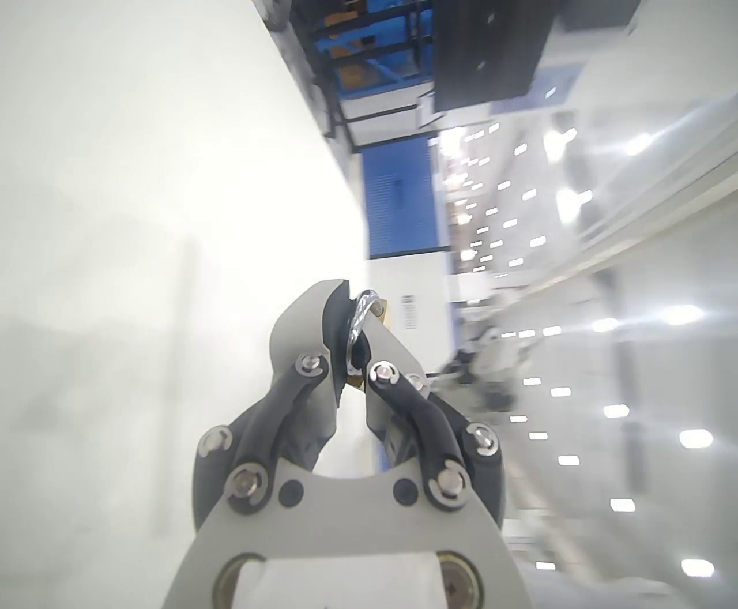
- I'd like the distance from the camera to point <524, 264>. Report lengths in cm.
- 518.0 cm
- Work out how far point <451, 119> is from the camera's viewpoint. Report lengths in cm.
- 311.2 cm
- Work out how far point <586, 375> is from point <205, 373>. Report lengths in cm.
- 566.0 cm
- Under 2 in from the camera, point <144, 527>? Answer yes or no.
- no
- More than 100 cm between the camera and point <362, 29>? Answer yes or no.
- yes
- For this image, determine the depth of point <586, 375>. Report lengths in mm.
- 4266 mm
